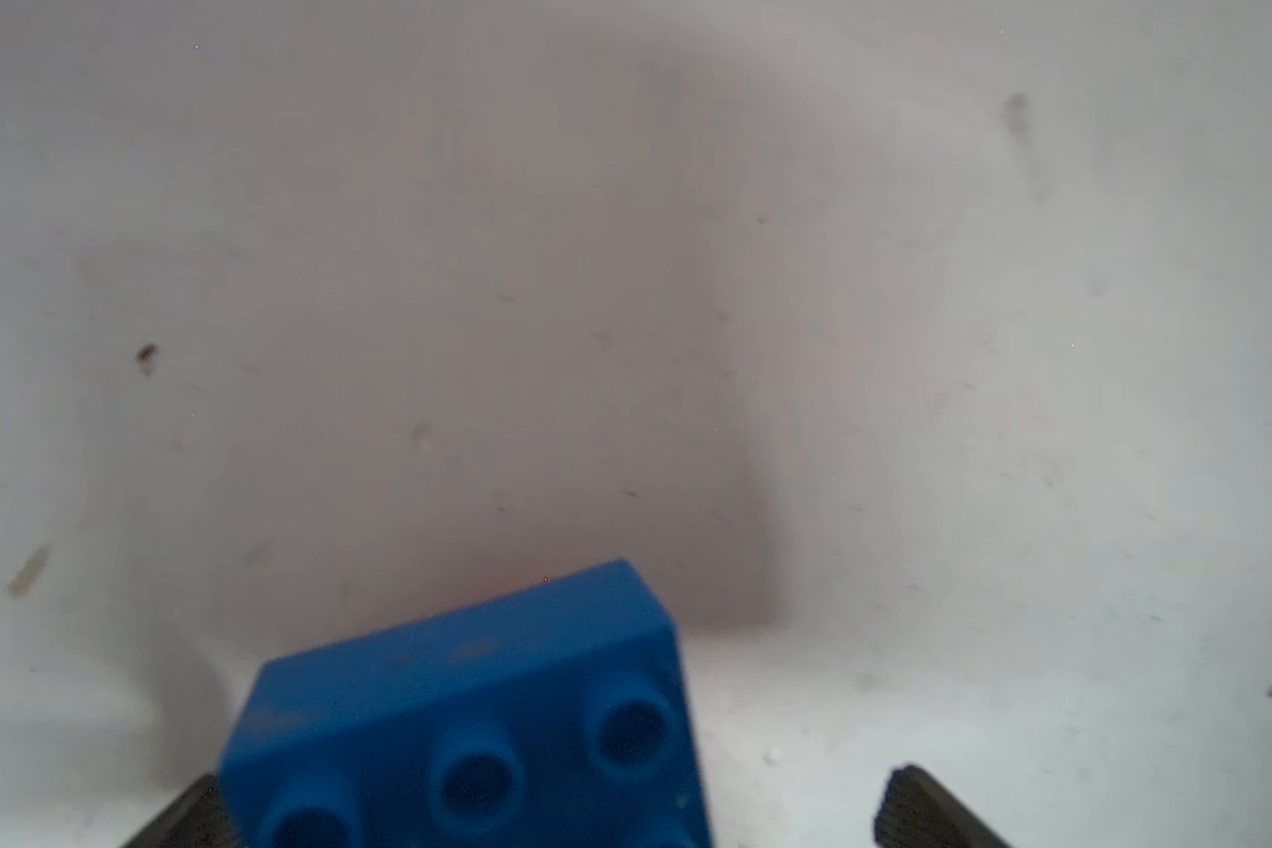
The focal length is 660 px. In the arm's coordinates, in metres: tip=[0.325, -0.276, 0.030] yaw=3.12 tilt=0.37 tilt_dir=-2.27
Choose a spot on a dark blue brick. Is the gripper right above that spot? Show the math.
Dark blue brick: pixel (483, 826)
Where the gripper would land: (554, 798)
Gap right in the image ≈ -0.012 m
Gap up in the image ≈ 0.015 m (as if seen from straight overhead; perspective puts the point's pixel below the landing spot)
Image right, in the arm's axes = (cos(yaw), sin(yaw)) = (cos(3.12), sin(3.12)) = (-1.000, 0.022)
Image up, in the arm's axes = (-sin(yaw), cos(yaw)) = (-0.022, -1.000)
Move = gap right × image right + gap up × image up = -0.012 × (-1.000, 0.022) + 0.015 × (-0.022, -1.000) = (0.012, -0.015) m
New position = tip + move = (0.325, -0.276) + (0.012, -0.015) = (0.337, -0.291) m
Length of the move = √(0.012² + (-0.015)²) = 0.019 m
Lined up (within 0.02 m)? 0.019 < 0.02, so yes
